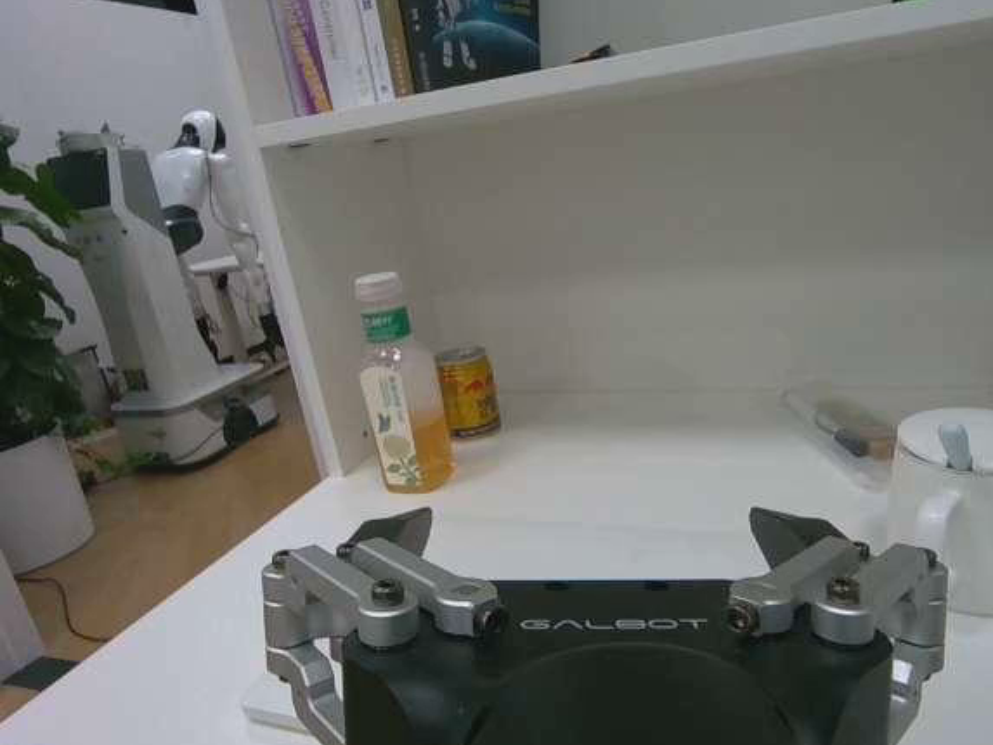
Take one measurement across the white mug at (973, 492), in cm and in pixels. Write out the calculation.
Real size: about 12.2 cm
Opposite edges: (973, 408), (973, 614)
Apparent size = 614 - 408 = 206 px
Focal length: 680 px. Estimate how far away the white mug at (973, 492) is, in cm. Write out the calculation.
Distance = focal length * real size / apparent size = 680 * 12.2 / 206 = 40.3 cm
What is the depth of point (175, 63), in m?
4.311
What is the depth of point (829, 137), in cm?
65.6
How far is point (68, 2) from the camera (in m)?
3.777
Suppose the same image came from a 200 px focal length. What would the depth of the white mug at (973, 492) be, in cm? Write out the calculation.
Distance = focal length * real size / apparent size = 200 * 12.2 / 206 = 11.8 cm
